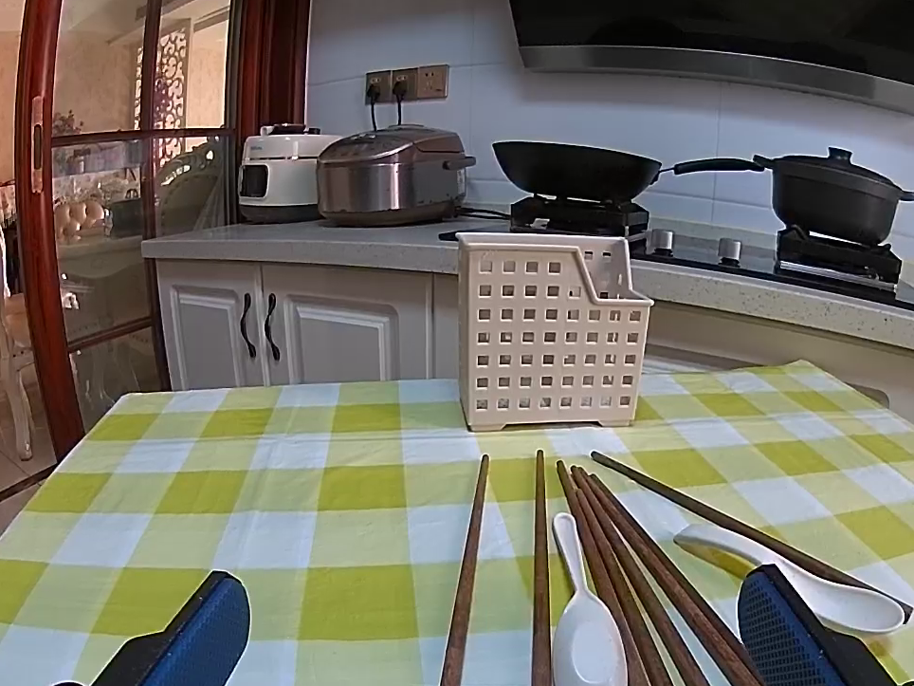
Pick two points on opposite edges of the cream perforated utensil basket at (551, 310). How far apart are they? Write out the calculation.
Real span ≈ 14.6 cm
Edges: (460, 331), (647, 329)
Span in pixels = sqrt((647 - 460)^2 + (331 - 329)^2) = 187 px
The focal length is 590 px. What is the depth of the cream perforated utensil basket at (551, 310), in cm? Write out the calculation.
Depth = focal length * real span / span in pixels = 590 * 14.6 / 187 = 46.1 cm
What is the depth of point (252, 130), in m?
1.465
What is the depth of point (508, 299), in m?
0.423
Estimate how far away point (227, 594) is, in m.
0.095
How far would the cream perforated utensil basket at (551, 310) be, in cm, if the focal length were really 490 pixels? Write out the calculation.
Depth = focal length * real span / span in pixels = 490 * 14.6 / 187 = 38.3 cm
